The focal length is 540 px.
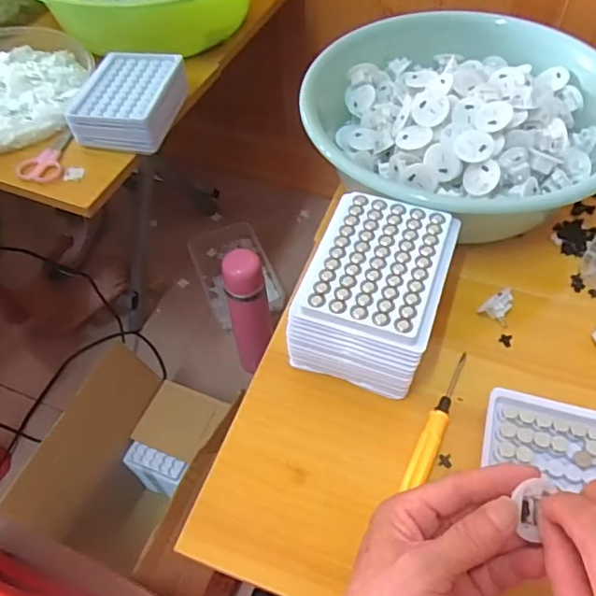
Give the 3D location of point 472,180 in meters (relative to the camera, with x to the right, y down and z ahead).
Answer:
(0.149, -0.100, 0.460)

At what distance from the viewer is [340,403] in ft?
1.397

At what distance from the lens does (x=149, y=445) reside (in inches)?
30.85

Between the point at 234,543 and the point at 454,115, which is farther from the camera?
the point at 454,115

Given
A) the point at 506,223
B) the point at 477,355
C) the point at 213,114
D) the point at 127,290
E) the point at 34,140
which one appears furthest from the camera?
the point at 213,114

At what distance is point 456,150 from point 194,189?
72.5cm

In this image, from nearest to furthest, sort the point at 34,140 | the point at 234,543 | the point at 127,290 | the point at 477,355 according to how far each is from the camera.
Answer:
the point at 234,543 → the point at 477,355 → the point at 34,140 → the point at 127,290

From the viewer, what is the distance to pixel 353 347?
381 mm

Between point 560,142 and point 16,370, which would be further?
point 16,370

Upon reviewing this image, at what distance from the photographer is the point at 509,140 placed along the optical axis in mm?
472

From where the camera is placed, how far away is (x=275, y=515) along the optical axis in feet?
1.231

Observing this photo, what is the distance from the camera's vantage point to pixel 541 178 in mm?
470

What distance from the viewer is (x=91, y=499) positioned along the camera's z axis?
71.9cm

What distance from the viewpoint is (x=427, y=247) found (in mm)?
397

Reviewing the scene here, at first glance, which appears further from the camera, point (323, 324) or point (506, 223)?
point (506, 223)

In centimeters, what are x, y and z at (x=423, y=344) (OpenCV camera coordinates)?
(8.4, 3.1, 35.9)

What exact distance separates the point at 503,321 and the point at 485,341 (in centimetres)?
2.4

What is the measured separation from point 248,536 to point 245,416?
88 mm

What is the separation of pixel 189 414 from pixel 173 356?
0.619 ft

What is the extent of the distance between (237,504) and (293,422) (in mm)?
73

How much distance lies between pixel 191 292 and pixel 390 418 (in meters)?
0.716

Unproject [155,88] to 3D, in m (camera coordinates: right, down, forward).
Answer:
(-0.154, -0.226, 0.580)

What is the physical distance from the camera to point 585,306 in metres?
0.465
